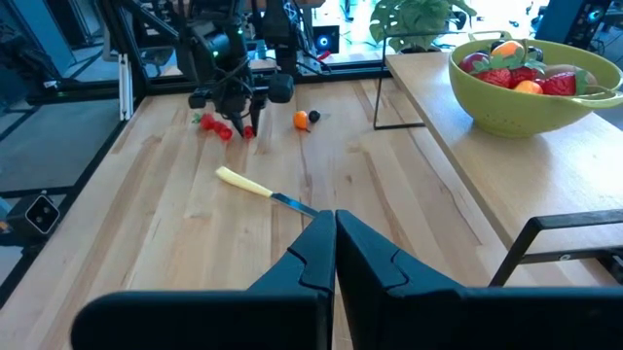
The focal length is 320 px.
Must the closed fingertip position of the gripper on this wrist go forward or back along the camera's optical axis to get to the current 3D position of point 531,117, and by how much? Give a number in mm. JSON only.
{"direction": "forward", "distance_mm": 175}

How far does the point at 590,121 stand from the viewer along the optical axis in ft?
1.19

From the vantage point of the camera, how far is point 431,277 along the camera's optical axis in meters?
0.06

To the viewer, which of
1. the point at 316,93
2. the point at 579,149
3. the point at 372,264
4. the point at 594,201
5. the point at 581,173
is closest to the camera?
the point at 372,264

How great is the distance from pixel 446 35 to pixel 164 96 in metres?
0.64

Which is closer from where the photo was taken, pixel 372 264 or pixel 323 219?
pixel 372 264

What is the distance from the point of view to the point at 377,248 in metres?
0.08

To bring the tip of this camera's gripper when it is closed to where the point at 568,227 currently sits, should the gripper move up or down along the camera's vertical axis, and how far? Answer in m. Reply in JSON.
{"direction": "down", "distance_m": 0.022}

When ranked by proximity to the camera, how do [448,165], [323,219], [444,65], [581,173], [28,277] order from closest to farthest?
[323,219] → [581,173] → [28,277] → [444,65] → [448,165]

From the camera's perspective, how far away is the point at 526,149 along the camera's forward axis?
327mm

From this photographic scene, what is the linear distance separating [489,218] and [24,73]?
3.145 ft

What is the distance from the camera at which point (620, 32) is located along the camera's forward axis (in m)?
2.05

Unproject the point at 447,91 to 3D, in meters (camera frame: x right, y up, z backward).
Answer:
(0.187, 0.111, -0.427)

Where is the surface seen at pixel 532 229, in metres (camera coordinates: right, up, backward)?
(0.163, -0.041, -0.228)

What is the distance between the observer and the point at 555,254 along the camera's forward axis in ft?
0.77

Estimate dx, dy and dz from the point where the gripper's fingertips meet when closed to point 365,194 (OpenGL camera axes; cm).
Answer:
(7.6, -1.4, -38.0)

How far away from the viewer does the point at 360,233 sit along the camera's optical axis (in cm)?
8.5

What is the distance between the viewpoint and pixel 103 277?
15.50 inches

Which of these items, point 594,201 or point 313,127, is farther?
point 313,127

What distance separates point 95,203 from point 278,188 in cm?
29.0

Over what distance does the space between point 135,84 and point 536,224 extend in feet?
2.65

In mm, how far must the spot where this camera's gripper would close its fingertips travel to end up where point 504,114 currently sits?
268

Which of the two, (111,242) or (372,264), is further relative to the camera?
(111,242)

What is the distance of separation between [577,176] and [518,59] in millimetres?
123

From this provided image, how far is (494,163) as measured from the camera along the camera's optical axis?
12.30 inches

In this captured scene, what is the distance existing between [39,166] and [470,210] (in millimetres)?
770

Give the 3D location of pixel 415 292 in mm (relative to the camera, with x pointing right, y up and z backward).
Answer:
(19, -21, -57)
